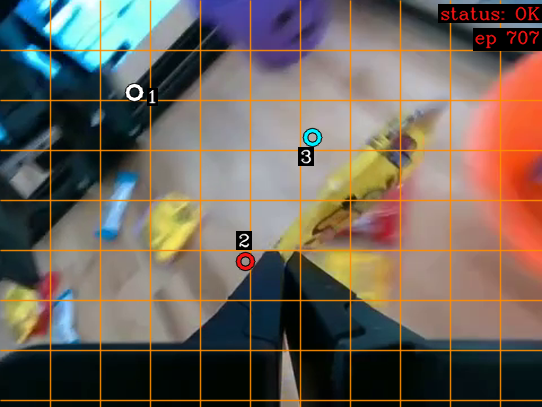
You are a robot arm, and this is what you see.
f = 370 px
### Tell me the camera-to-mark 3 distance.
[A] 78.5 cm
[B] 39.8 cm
[B] 39.8 cm

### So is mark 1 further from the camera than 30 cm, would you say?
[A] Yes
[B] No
[A] Yes

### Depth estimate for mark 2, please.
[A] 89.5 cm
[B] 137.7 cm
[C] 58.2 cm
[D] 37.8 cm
[D] 37.8 cm

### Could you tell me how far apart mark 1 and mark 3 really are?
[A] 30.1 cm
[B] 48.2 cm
[A] 30.1 cm

